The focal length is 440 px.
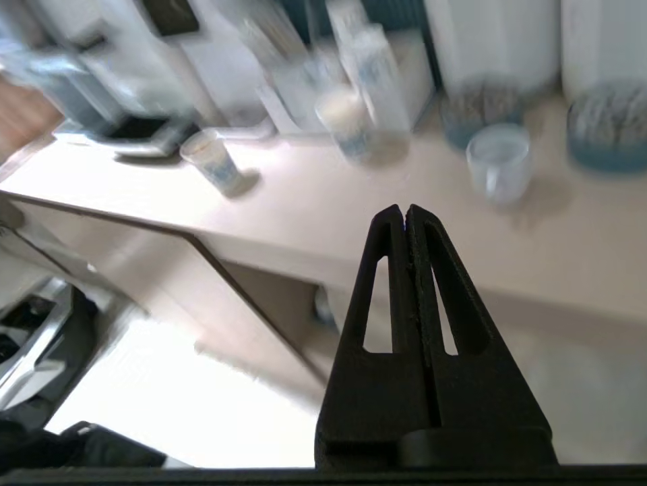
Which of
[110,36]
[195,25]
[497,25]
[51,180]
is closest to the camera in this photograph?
[497,25]

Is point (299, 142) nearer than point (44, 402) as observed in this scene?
Yes

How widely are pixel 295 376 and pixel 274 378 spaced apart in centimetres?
23.3

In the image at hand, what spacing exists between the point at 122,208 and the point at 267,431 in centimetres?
92.0

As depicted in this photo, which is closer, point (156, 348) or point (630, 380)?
point (630, 380)

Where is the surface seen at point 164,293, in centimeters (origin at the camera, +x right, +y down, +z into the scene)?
(-45.9, 14.7, 132.0)

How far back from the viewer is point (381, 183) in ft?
2.194

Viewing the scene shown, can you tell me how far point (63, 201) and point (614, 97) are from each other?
1129mm

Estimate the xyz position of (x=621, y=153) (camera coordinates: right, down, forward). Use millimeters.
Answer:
(349, -105, 477)

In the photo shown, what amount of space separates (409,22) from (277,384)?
126.2 cm

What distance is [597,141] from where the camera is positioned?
487 mm

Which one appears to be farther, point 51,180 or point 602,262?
point 51,180

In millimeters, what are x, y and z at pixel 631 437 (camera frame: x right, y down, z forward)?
(521, 331, 685)

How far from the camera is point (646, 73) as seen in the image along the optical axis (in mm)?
493

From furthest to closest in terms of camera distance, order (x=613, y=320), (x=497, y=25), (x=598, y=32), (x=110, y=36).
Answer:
(x=110, y=36)
(x=497, y=25)
(x=598, y=32)
(x=613, y=320)

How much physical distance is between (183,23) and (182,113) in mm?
264

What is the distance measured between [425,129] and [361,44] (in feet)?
0.546

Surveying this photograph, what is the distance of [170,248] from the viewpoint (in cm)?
93.7

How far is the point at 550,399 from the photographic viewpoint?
740mm

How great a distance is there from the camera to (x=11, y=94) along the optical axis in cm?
128.8

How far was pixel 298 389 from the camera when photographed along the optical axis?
59.20 inches

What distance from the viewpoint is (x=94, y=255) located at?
1.389 meters

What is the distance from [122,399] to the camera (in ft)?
6.167
